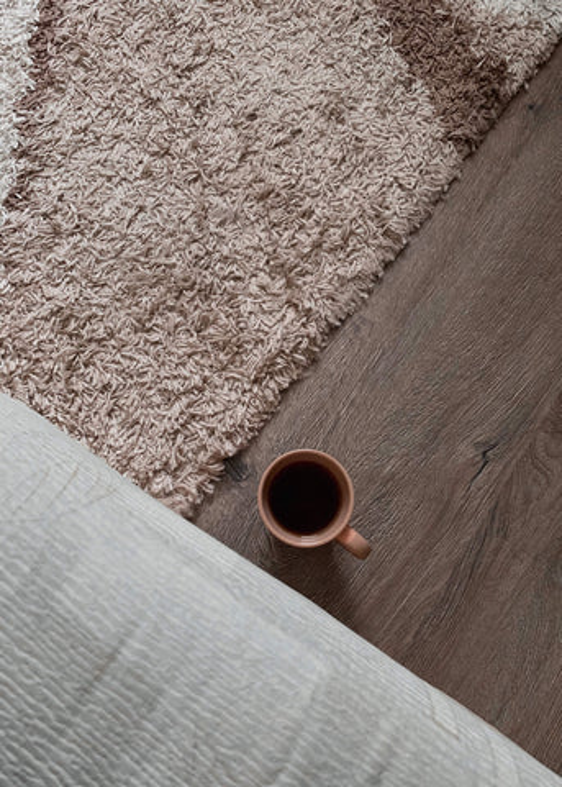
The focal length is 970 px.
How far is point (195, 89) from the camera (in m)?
0.933
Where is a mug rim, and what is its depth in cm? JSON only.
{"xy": [328, 528], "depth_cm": 81.9}
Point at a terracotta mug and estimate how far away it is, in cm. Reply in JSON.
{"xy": [310, 502], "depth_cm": 84.4}
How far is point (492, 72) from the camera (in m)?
0.945
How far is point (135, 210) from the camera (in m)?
0.912
